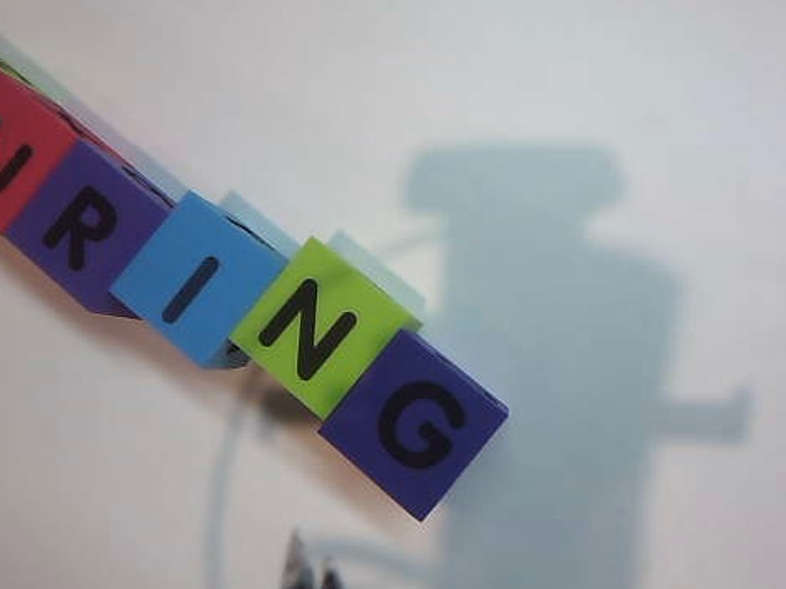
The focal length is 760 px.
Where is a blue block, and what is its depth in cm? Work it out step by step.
Pixel: (202, 271)
Endpoints: (167, 337), (250, 233)
Size in the image = √((250 − 167)² + (337 − 233)²) = 133 px
Physical size ≈ 5.1 cm
Depth = focal length × physical size ÷ size in the image = 760 × 5.1 ÷ 133 = 29.1 cm
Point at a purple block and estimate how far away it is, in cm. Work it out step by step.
Pixel: (414, 421)
Endpoints: (369, 476), (458, 367)
Size in the image = √((458 − 369)² + (476 − 367)²) = 141 px
Physical size ≈ 5.1 cm
Depth = focal length × physical size ÷ size in the image = 760 × 5.1 ÷ 141 = 27.5 cm
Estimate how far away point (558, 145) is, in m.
0.326
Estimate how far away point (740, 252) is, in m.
0.311
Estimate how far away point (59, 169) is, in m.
0.305
